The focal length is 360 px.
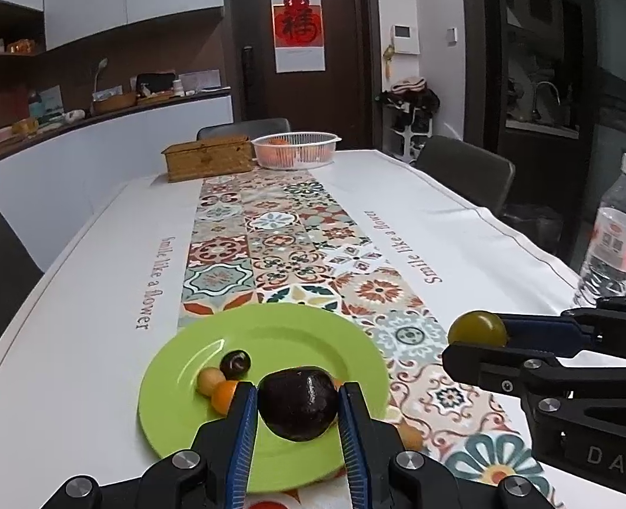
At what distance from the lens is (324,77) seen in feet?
7.48

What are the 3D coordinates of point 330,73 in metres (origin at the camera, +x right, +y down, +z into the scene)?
(0.132, -1.251, 2.278)

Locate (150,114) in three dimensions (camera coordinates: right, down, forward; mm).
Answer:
(-853, -779, 1713)

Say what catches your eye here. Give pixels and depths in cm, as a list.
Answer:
- green plate (184, 407): 27.5 cm

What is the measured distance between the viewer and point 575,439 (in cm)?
6.6

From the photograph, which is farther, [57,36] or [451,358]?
[57,36]

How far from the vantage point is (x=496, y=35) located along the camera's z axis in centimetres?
153.8

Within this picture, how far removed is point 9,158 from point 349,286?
53.45 inches

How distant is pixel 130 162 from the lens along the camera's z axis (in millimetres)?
1781

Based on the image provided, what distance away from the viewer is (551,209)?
2184mm

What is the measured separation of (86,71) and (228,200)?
179.9 cm

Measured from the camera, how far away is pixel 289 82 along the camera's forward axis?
2.25 meters

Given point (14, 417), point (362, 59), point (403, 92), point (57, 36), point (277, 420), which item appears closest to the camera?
point (277, 420)

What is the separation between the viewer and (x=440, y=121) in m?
2.07

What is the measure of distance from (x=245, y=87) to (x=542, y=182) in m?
2.07

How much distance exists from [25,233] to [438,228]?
137.5 cm

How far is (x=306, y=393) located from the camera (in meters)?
0.11

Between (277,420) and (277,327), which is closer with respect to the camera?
(277,420)
